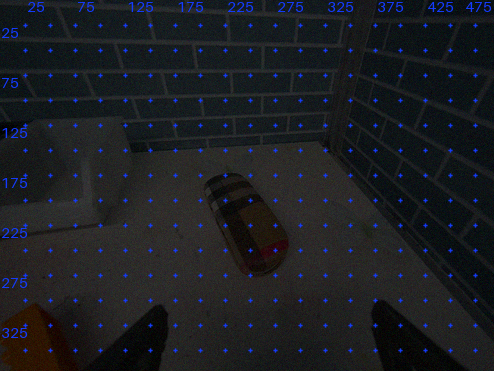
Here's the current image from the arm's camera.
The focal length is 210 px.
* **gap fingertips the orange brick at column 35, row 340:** 0.181 m
